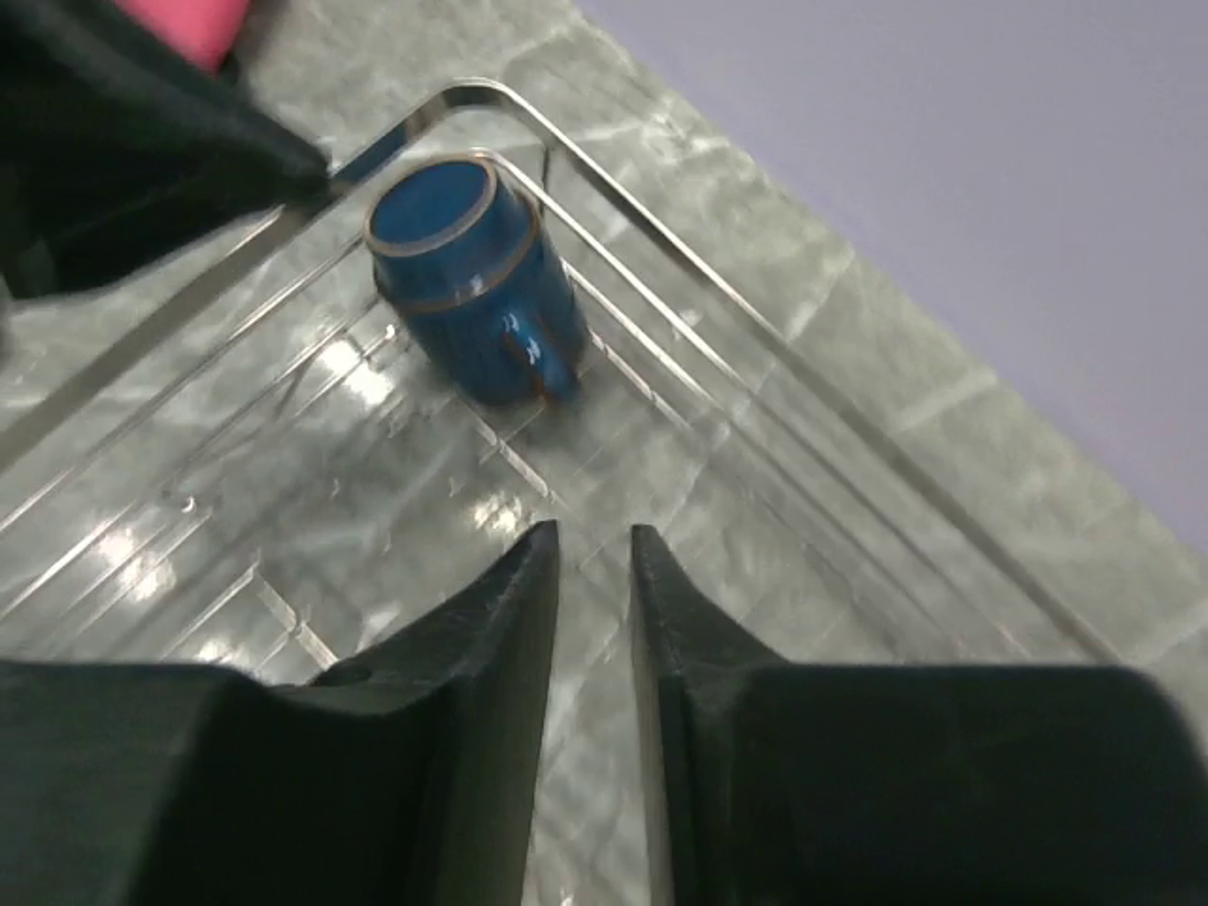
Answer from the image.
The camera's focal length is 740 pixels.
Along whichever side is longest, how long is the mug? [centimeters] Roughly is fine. 9 cm.
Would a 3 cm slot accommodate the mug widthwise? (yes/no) No.
